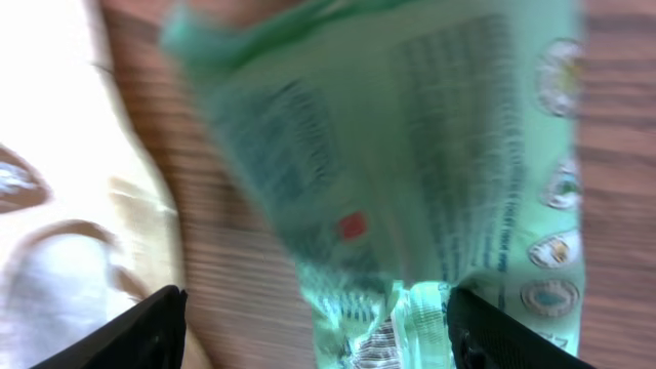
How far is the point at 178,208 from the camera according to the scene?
11.9 cm

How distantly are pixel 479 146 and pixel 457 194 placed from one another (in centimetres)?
1.4

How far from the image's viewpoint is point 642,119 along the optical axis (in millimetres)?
81

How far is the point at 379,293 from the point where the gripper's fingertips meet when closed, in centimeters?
1.9

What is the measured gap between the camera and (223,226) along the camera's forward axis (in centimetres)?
11.8

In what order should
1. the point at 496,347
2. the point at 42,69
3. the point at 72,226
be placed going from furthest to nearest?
1. the point at 72,226
2. the point at 42,69
3. the point at 496,347

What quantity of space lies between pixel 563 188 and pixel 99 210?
5.64 inches

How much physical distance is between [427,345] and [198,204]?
90 millimetres

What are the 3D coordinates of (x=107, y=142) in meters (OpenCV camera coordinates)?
(-0.066, -0.012, 0.099)

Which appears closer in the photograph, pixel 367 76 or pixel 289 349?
pixel 367 76

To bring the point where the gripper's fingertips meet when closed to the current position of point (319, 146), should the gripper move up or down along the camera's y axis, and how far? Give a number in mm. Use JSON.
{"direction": "up", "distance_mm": 46}

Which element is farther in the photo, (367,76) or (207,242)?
(207,242)

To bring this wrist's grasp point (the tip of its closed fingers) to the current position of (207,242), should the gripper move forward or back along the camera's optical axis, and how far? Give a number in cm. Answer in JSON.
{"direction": "forward", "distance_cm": 2.7}

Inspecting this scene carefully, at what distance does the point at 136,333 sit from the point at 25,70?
81mm

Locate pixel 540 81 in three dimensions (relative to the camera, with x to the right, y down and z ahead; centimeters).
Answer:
(5.4, -2.5, 8.2)

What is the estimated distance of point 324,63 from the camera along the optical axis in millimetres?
88

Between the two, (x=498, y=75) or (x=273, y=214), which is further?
(x=273, y=214)

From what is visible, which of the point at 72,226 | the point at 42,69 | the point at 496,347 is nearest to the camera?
the point at 496,347

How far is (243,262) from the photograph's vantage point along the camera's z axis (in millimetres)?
122

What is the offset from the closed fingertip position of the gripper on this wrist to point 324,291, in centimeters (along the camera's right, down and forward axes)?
(0.0, 0.1, 1.4)

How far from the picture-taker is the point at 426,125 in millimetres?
89

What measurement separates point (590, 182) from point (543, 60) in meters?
0.036

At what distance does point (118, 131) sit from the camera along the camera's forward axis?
0.098 metres

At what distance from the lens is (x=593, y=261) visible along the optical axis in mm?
97

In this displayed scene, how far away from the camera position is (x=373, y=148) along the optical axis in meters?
0.093

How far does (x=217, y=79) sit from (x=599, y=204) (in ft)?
0.372

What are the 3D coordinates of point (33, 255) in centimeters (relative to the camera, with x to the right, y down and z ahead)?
(-11.1, 2.8, 12.5)
